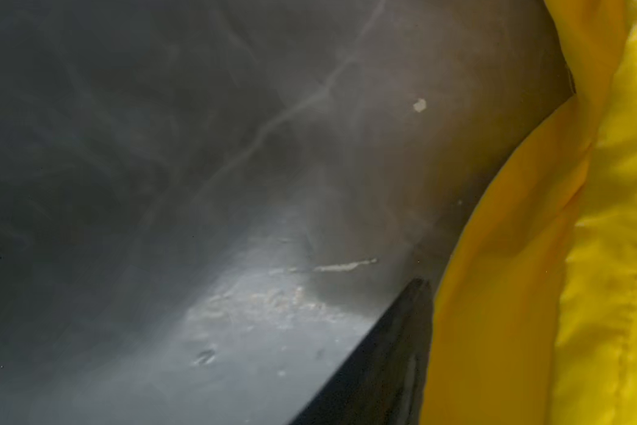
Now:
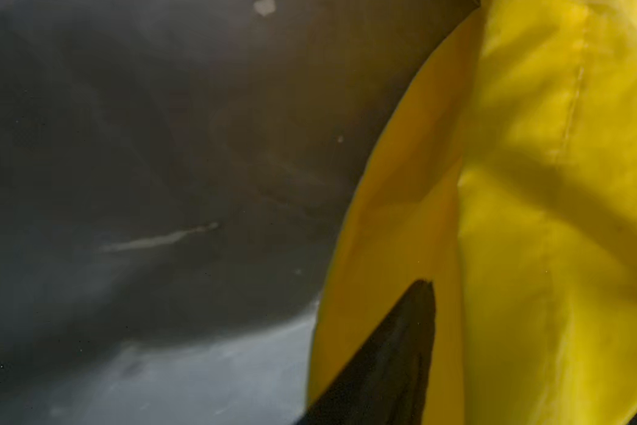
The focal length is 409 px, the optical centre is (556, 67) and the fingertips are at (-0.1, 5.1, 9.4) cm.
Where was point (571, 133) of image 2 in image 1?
out of view
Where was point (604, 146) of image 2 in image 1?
out of view
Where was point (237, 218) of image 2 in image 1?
[387, 256]
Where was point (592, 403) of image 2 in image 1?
out of view
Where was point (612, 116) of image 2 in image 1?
out of view
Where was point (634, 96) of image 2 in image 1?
out of view
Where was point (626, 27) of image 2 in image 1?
out of view
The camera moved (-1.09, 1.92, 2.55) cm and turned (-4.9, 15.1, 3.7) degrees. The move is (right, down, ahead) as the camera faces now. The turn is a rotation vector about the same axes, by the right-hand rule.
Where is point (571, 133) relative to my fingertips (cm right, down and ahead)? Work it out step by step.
Same point in image 1: out of view, so can't triangulate
Depth ≈ 10.5 cm
Right of the camera = (x − centre x) × depth / focal length = (571 − 556) × 10.5 / 409 = 0.4 cm
Down from the camera = (y − centre y) × depth / focal length = (133 − 67) × 10.5 / 409 = 1.7 cm
Offset = (right, down, depth) − fingertips = (0.4, 1.7, 10.5) − (-0.1, 5.1, 9.4) = (0.5, -3.4, 1.1) cm
Between the fingers? no
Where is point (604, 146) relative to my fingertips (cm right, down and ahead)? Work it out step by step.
Same point in image 1: out of view, so can't triangulate
Depth ≈ 10.7 cm
Right of the camera ≈ 1.3 cm
Down from the camera ≈ 1.9 cm
Offset = (right, down, depth) − fingertips = (1.3, 1.9, 10.7) − (-0.1, 5.1, 9.4) = (1.4, -3.2, 1.3) cm
Between the fingers? no
